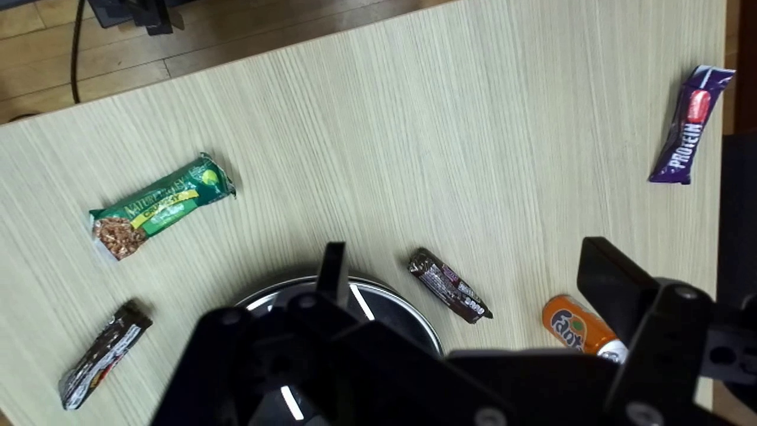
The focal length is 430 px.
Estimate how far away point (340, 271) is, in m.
0.132
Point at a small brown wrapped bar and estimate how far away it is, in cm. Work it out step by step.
Location: (451, 284)
Edge pixels: (440, 299), (460, 277)
Apparent span = √((460 − 440)² + (299 − 277)²) = 30 px
True span ≈ 3.6 cm
Distance from the camera = focal length × true span ÷ apparent span = 430 × 3.6 ÷ 30 = 51.6 cm
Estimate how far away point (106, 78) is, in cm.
115.7
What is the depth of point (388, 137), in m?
0.461
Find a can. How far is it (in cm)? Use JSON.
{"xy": [570, 323], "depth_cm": 54.5}
